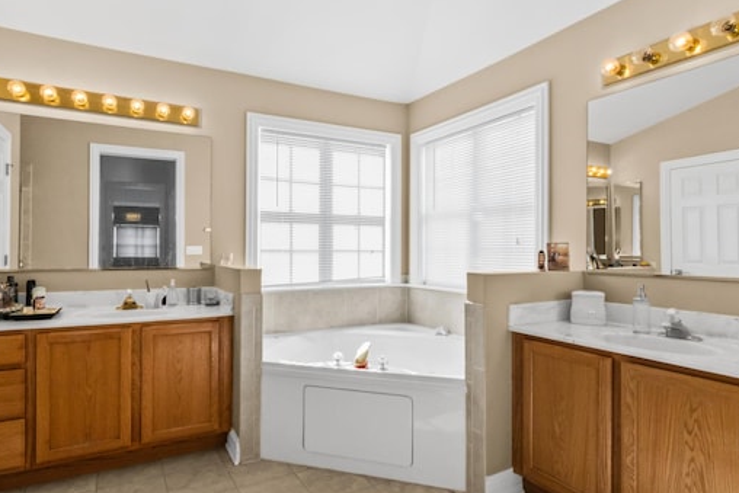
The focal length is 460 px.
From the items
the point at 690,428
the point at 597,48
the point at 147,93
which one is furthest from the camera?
the point at 147,93

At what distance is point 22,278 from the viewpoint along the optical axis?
108 inches

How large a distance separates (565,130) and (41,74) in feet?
10.7

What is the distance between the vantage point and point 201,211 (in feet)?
10.6

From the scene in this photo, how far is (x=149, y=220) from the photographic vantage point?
307cm

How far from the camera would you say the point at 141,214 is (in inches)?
120

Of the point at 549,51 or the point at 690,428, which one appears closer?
the point at 690,428

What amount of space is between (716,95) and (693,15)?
43 centimetres

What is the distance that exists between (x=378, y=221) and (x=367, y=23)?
159cm

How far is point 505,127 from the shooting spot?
10.7 ft

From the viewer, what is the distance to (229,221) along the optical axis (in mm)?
3361

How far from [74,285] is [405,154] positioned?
2756 mm

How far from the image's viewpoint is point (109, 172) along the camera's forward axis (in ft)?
9.71

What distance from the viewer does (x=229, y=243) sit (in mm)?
3367

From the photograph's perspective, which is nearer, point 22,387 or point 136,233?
point 22,387

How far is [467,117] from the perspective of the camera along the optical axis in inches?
138

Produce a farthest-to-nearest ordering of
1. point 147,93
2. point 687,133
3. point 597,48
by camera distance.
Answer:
point 147,93, point 597,48, point 687,133

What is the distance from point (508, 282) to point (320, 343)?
1618mm

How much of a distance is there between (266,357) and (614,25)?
2.87 meters

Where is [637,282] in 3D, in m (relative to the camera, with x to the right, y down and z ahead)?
(1.39, 0.19, 2.44)

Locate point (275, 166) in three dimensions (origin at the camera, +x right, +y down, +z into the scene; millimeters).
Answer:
(-742, -628, 3605)

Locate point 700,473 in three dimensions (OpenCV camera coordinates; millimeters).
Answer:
(1148, 790, 1642)

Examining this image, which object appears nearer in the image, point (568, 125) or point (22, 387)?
point (22, 387)
